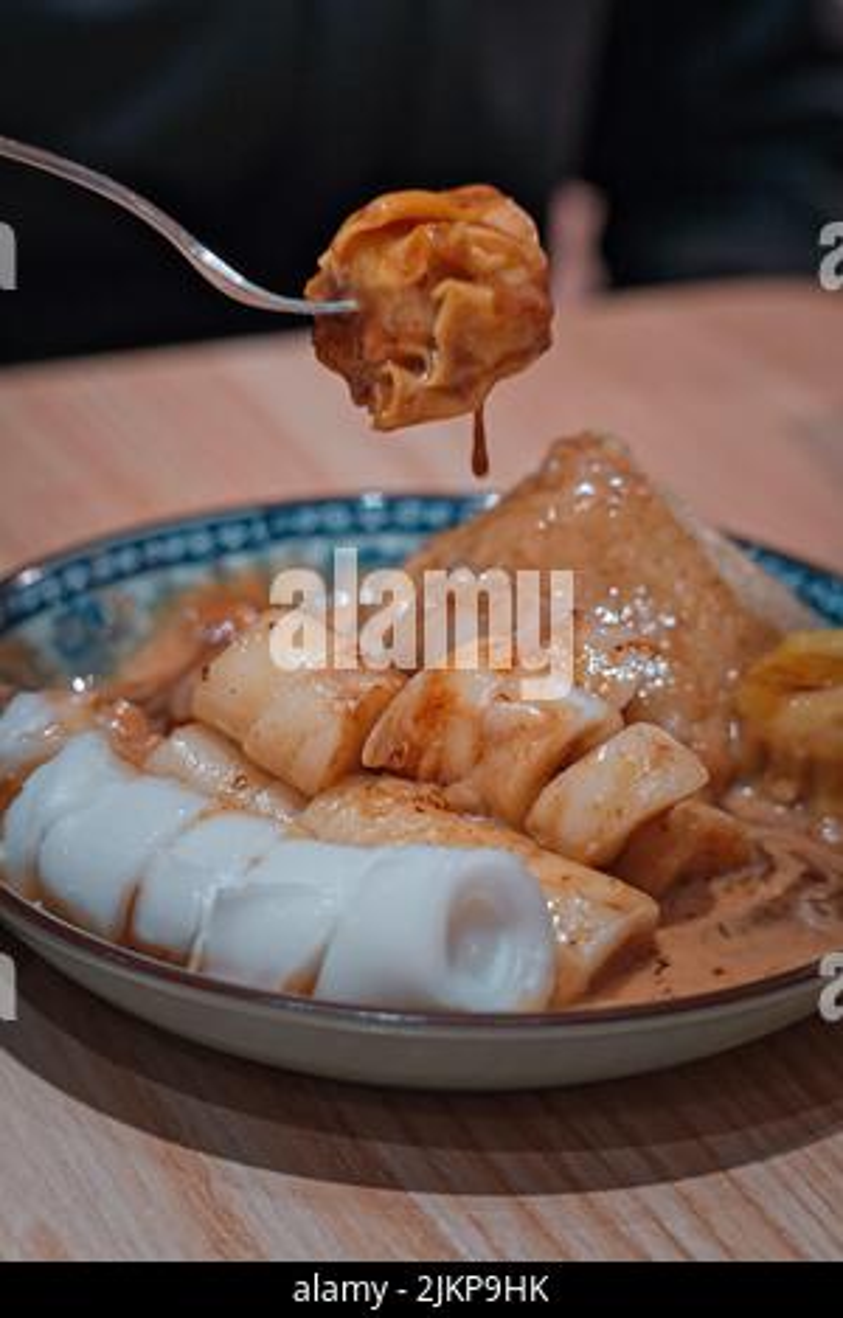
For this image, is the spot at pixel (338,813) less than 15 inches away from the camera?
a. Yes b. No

b

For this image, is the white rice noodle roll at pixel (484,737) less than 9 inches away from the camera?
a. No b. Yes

a

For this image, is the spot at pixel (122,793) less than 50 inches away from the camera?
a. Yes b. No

a

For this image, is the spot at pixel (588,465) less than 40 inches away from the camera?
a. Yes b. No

a

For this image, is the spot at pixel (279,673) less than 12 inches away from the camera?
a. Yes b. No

b

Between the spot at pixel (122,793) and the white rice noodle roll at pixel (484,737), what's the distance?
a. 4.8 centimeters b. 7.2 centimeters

b

